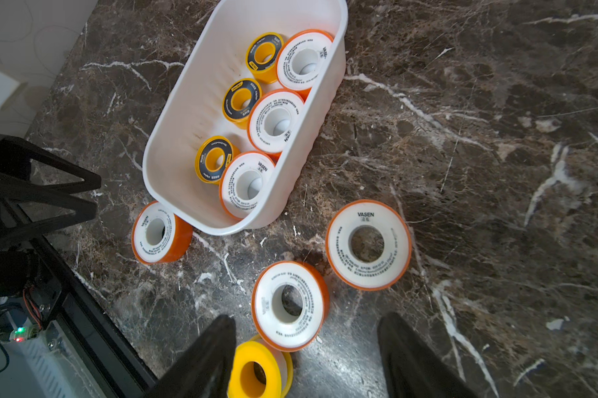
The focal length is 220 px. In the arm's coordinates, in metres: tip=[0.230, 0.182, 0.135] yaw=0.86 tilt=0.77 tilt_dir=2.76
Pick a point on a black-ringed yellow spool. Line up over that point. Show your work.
Black-ringed yellow spool: pixel (262, 54)
Where the gripper would land: (347, 289)
Gap right in the image ≈ -0.094 m
Gap up in the image ≈ 0.257 m
Image right, in the arm's axes = (cos(yaw), sin(yaw)) = (cos(0.86), sin(0.86)) = (0.652, 0.758)
Image up, in the arm's axes = (-sin(yaw), cos(yaw)) = (-0.758, 0.652)
Move = gap right * image right + gap up * image up = -0.094 * (0.652, 0.758) + 0.257 * (-0.758, 0.652) = (-0.256, 0.096) m
Goal = tip + move = (0.230, 0.182) + (-0.256, 0.096) = (-0.026, 0.278) m
Distance to move = sqrt((-0.256)^2 + 0.096^2) = 0.273 m
Lined up before the move (within 0.02 m)? 0.273 >= 0.02, so no
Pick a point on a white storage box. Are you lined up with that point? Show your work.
White storage box: pixel (191, 120)
Where the gripper would land: (347, 289)
Gap right in the image ≈ -0.175 m
Gap up in the image ≈ 0.175 m
Image right, in the arm's axes = (cos(yaw), sin(yaw)) = (cos(0.86), sin(0.86)) = (0.652, 0.758)
Image up, in the arm's axes = (-sin(yaw), cos(yaw)) = (-0.758, 0.652)
Move = gap right * image right + gap up * image up = -0.175 * (0.652, 0.758) + 0.175 * (-0.758, 0.652) = (-0.247, -0.019) m
Goal = tip + move = (0.230, 0.182) + (-0.247, -0.019) = (-0.017, 0.163) m
Distance to move = sqrt((-0.247)^2 + (-0.019)^2) = 0.248 m
Lined up (within 0.02 m)? 0.248 >= 0.02, so no
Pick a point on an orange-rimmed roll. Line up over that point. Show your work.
Orange-rimmed roll: pixel (162, 234)
Where the gripper would land: (347, 289)
Gap right in the image ≈ -0.233 m
Gap up in the image ≈ 0.053 m
Image right, in the arm's axes = (cos(yaw), sin(yaw)) = (cos(0.86), sin(0.86)) = (0.652, 0.758)
Image up, in the arm's axes = (-sin(yaw), cos(yaw)) = (-0.758, 0.652)
Move = gap right * image right + gap up * image up = -0.233 * (0.652, 0.758) + 0.053 * (-0.758, 0.652) = (-0.192, -0.142) m
Goal = tip + move = (0.230, 0.182) + (-0.192, -0.142) = (0.038, 0.040) m
Distance to move = sqrt((-0.192)^2 + (-0.142)^2) = 0.239 m
Lined up before the move (within 0.02 m)? 0.239 >= 0.02, so no
